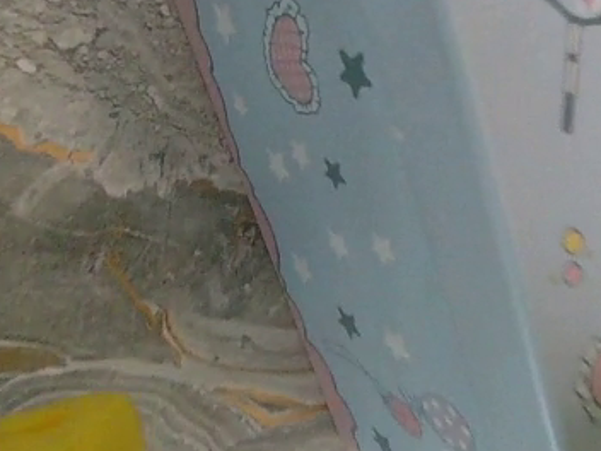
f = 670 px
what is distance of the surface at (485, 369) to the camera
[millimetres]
Around 90mm.
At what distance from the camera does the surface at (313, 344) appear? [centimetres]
Around 14.7cm.
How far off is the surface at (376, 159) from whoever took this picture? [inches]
Around 3.6in.
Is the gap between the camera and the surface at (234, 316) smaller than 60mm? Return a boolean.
False
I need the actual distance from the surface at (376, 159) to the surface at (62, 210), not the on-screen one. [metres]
Around 0.062m.
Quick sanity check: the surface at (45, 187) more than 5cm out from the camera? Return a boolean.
True
